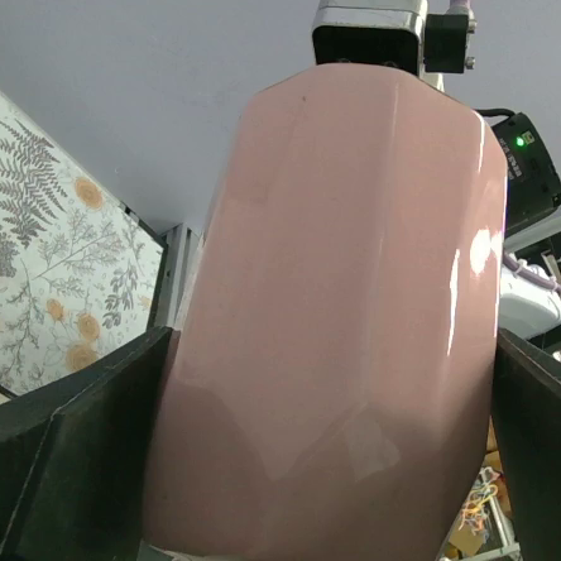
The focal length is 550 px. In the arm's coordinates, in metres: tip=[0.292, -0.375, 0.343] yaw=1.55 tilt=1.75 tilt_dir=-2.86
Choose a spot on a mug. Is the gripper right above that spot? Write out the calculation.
Mug: at (346, 307)
Going straight down, the gripper lands: left of the picture
Gap right in the picture ≈ -0.024 m, after correcting for the viewing angle (in raw pixels, the point is right of the landing spot)
Gap up in the picture ≈ -0.033 m
Picture right, in the arm's axes = (cos(yaw), sin(yaw)) = (cos(1.55), sin(1.55)) = (0.021, 1.000)
Picture up, in the arm's axes = (-sin(yaw), cos(yaw)) = (-1.000, 0.021)
Move = gap right × picture right + gap up × picture up = -0.024 × (0.021, 1.000) + (-0.033) × (-1.000, 0.021) = (0.032, -0.025) m
Goal = tip + move = (0.292, -0.375) + (0.032, -0.025) = (0.324, -0.400) m
Distance to move = √(0.032² + (-0.025)²) = 0.041 m
Lined up (within 0.02 m)? 0.041 ≥ 0.02, so no
